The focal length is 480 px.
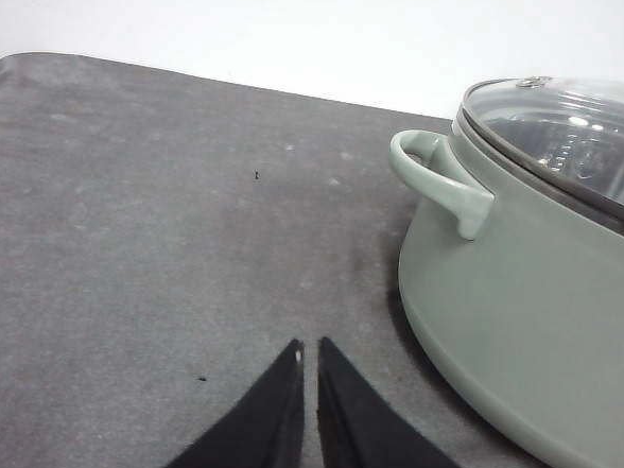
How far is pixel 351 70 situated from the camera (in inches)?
27.61

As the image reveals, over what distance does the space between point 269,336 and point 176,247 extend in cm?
10.7

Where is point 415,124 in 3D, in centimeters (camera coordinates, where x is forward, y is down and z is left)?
(69.5, -15.8, -14.9)

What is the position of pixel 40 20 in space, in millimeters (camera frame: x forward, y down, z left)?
(654, -286, 363)

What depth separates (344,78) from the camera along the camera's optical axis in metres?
0.707

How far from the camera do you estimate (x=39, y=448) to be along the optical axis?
211mm

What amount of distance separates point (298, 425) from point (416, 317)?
0.186m

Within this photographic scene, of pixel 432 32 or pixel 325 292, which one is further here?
pixel 432 32

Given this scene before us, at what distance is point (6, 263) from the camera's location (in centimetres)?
30.5

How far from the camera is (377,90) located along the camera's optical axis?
71.9 cm

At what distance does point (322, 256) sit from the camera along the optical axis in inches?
14.59

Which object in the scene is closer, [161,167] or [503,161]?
[503,161]

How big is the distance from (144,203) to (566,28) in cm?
62.3

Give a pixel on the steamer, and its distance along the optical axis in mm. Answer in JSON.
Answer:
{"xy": [537, 301], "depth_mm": 203}

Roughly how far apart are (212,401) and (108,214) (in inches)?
7.48

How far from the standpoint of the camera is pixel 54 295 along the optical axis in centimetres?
28.9

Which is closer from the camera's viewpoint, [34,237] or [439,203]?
[439,203]

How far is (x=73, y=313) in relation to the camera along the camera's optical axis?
0.919 feet
